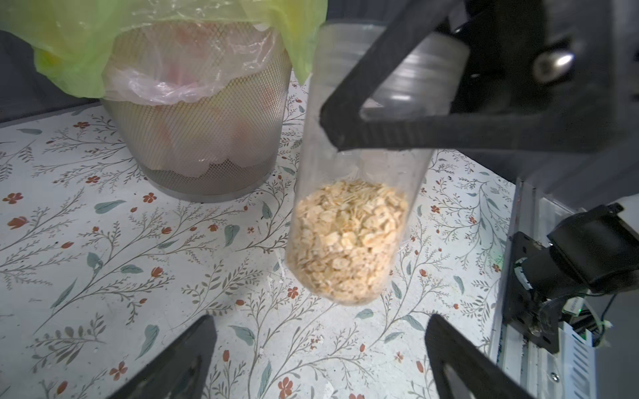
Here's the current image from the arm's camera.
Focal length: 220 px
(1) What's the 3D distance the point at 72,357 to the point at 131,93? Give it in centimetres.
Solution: 22.8 cm
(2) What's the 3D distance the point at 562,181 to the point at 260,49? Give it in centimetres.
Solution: 71.9 cm
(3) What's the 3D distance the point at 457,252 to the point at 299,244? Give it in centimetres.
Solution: 36.5 cm
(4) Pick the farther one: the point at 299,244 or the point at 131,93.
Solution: the point at 131,93
